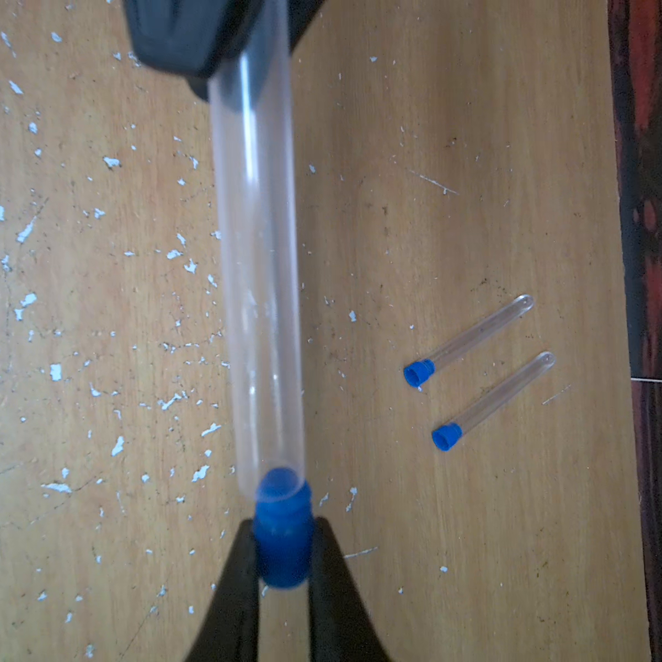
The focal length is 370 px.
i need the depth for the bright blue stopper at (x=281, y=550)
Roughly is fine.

8 centimetres

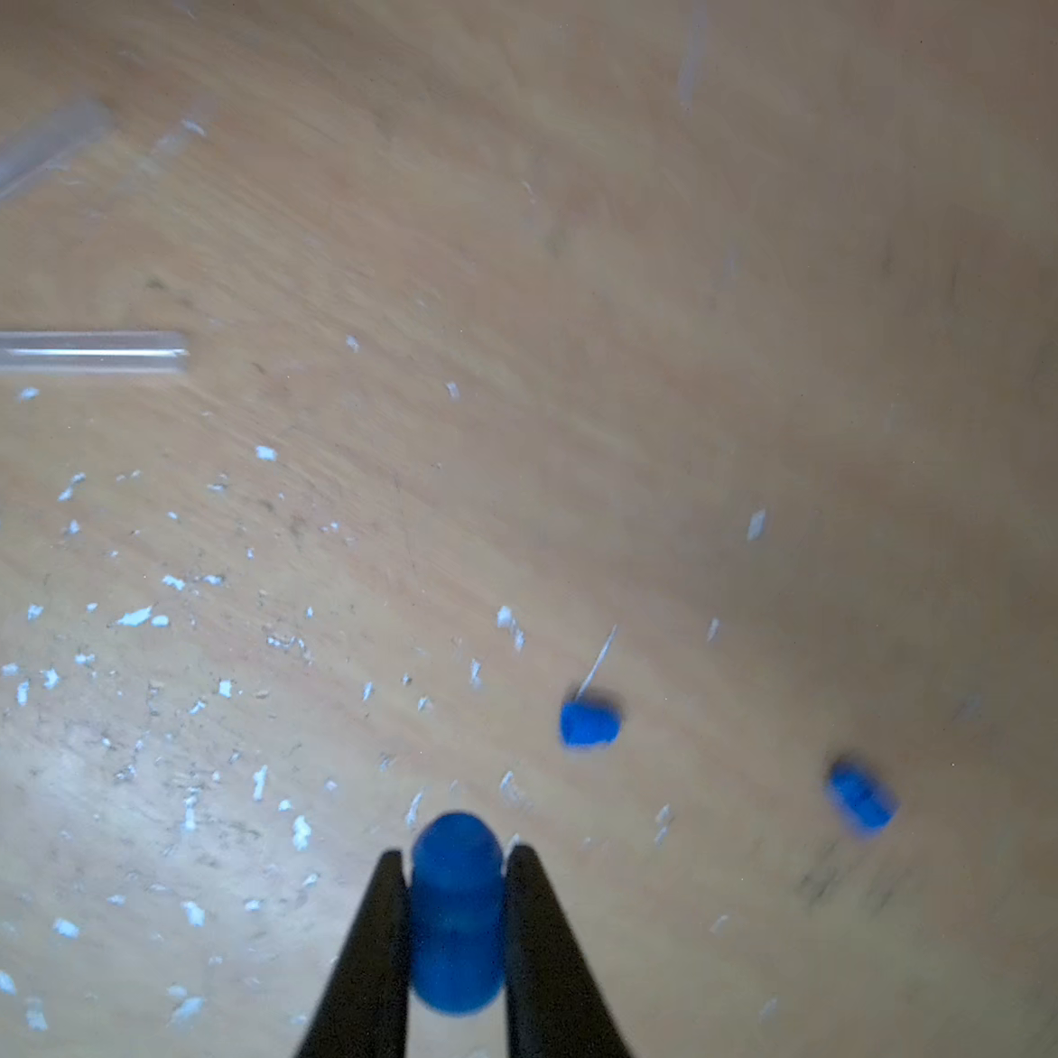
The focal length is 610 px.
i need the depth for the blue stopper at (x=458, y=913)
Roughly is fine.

8 centimetres

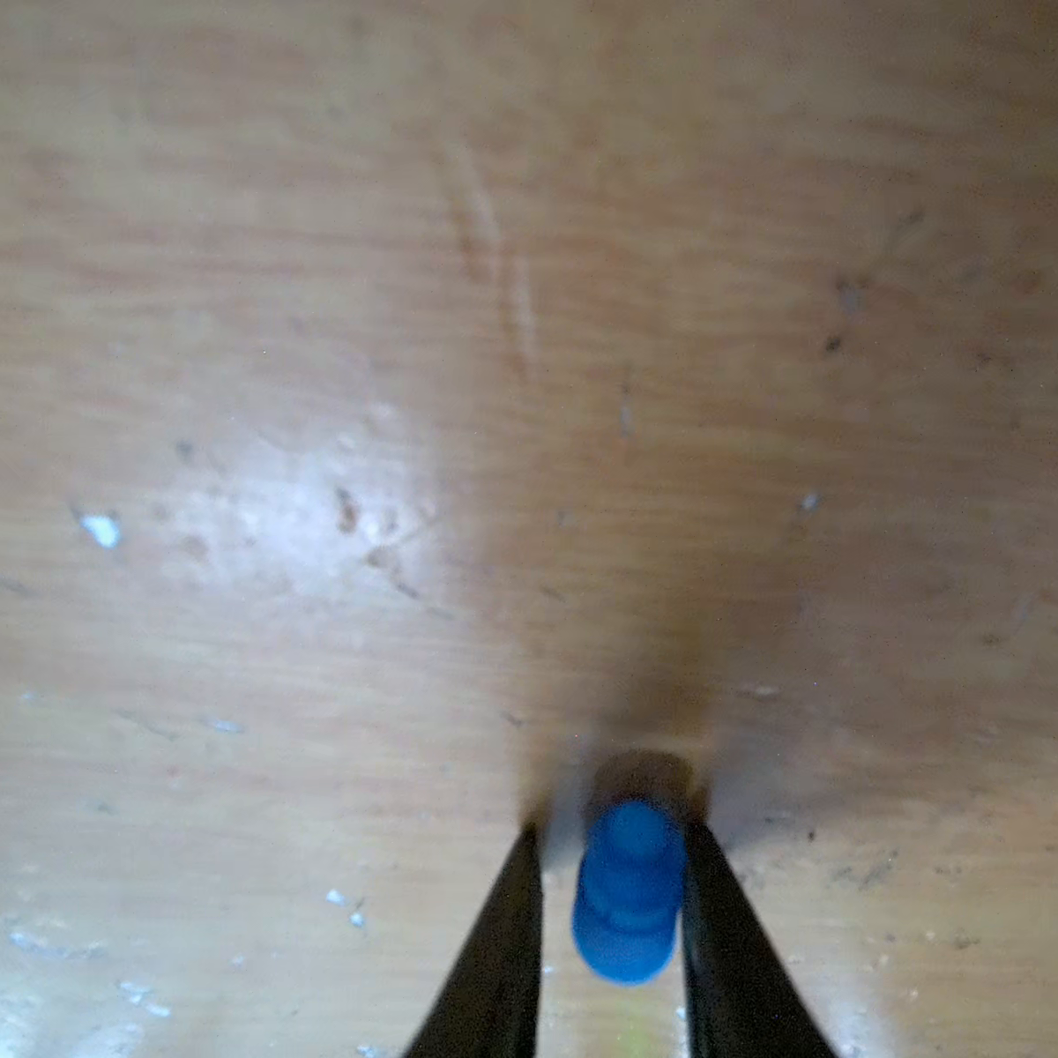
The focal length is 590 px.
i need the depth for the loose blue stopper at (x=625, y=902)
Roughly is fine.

8 centimetres

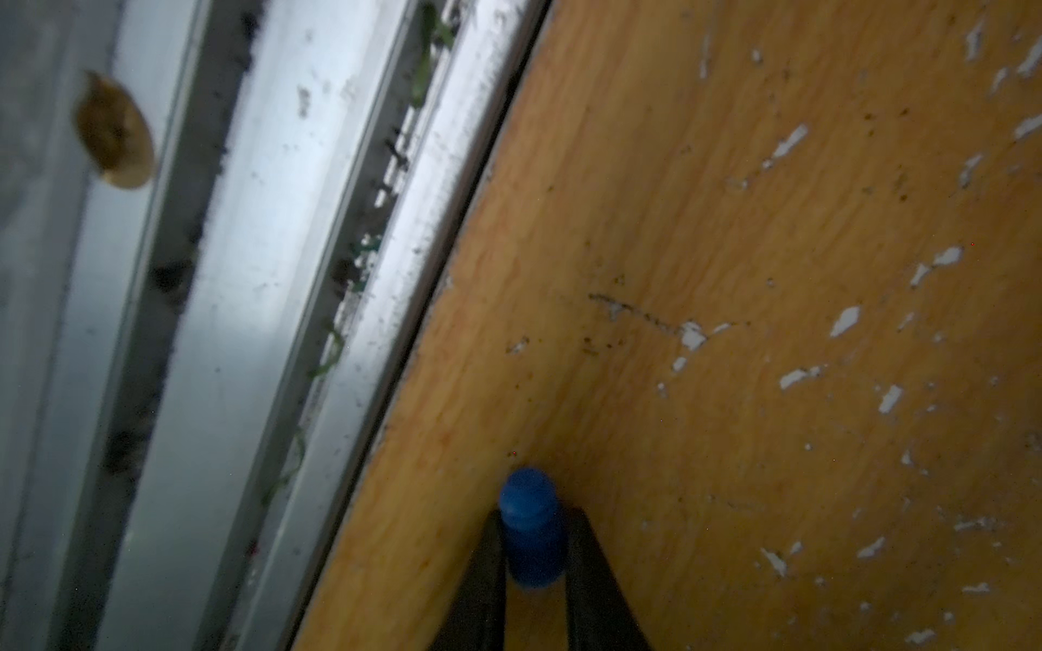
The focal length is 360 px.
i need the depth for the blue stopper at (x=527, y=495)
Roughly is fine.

9 centimetres

